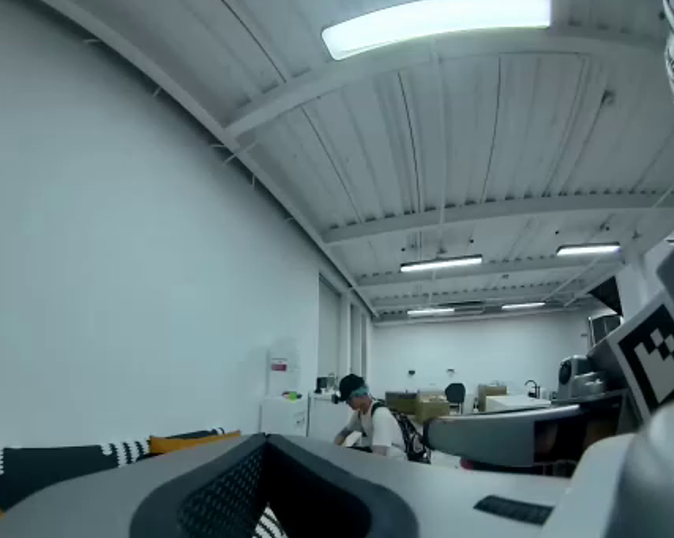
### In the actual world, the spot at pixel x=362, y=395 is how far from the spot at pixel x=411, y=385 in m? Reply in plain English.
Close to 4.8 m.

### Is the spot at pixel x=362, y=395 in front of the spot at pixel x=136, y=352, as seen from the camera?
No

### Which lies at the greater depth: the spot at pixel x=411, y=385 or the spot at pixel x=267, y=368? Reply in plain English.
Probably the spot at pixel x=411, y=385.

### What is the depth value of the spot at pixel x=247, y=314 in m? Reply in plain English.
1.8 m, roughly.

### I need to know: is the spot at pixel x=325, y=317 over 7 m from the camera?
No

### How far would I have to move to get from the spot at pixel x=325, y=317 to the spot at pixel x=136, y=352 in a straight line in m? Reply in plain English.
Just about 3.3 m.

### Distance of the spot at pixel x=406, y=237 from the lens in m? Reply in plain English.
3.6 m or so.

